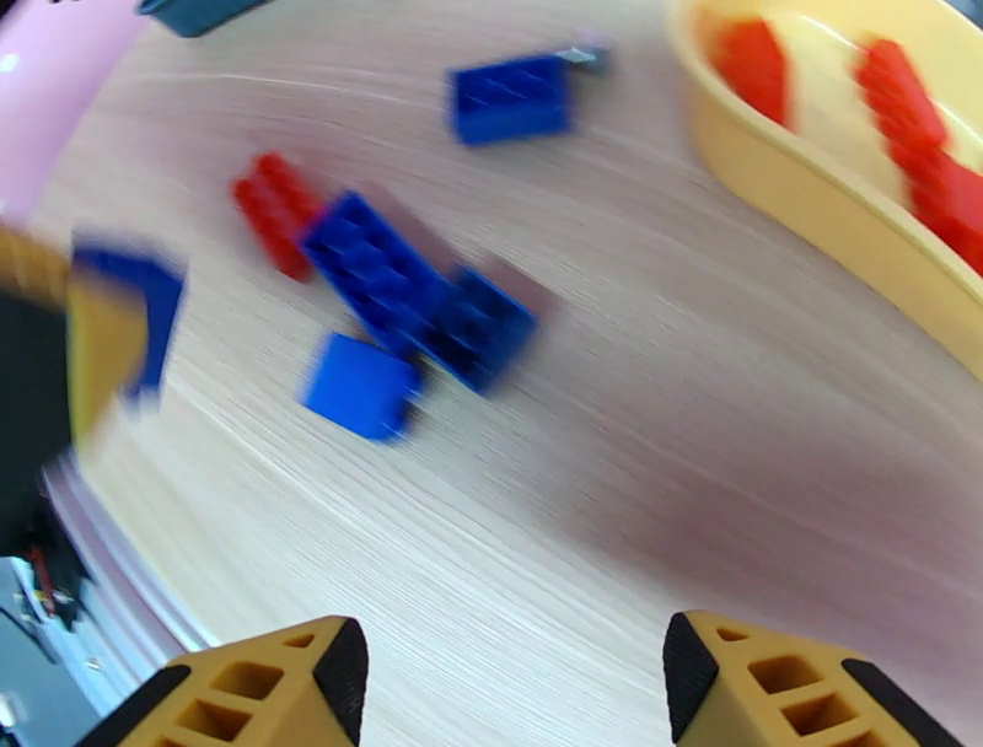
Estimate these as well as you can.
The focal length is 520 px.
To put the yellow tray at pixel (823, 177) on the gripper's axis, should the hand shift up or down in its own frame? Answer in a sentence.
In the gripper's frame, pointing straight at the yellow tray at pixel (823, 177) requires the gripper to move up.
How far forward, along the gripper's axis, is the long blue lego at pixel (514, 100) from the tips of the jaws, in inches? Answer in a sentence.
Moving straight along its axis, the tool tip reaches the level of the long blue lego at pixel (514, 100) after 6.3 inches.
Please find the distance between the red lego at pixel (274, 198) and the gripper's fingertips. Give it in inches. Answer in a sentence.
The distance separating the red lego at pixel (274, 198) from the fingertips is 8.1 inches.
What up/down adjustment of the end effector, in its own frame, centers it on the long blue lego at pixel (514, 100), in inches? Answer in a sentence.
The TCP, moving up or down in the gripper frame to center on the long blue lego at pixel (514, 100), needs to go 4.0 inches up.
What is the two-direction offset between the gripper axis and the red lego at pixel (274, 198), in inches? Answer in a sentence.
The alignment correction needed for the red lego at pixel (274, 198) in the gripper frame is 4.2 inches to the left and 2.6 inches up.
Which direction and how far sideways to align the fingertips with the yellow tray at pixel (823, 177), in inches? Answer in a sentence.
Compared with the fingertips, the yellow tray at pixel (823, 177) sits off to the side by 3.4 inches to the right.
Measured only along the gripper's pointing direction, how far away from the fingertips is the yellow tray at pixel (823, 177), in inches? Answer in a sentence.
In the pointing direction, the distance still to close between the jaws and the yellow tray at pixel (823, 177) is 2.8 inches.
